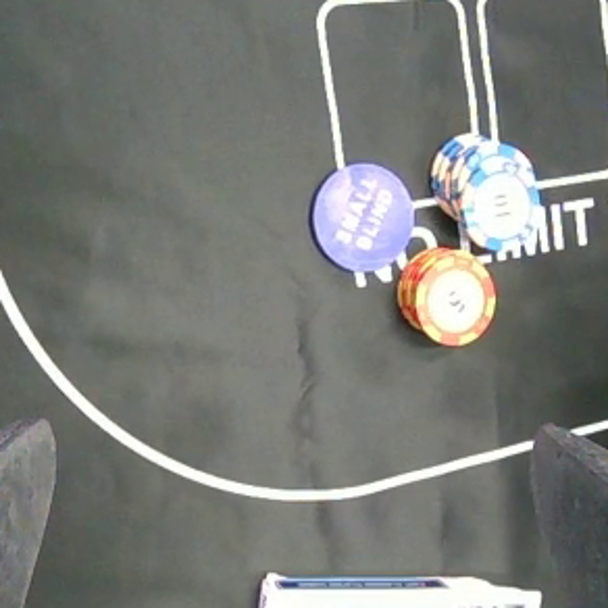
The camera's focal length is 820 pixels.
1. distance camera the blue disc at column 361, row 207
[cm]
36.1 cm.
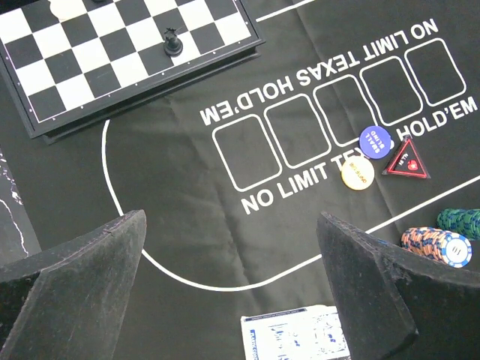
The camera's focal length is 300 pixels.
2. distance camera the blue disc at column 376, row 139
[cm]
42.2 cm.
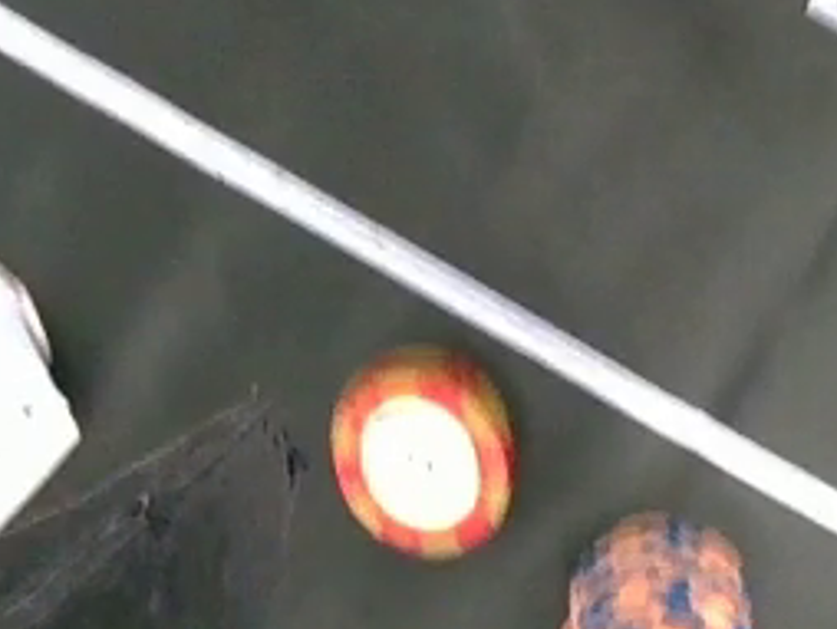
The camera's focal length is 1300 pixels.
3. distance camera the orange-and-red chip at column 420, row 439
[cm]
28.3 cm.
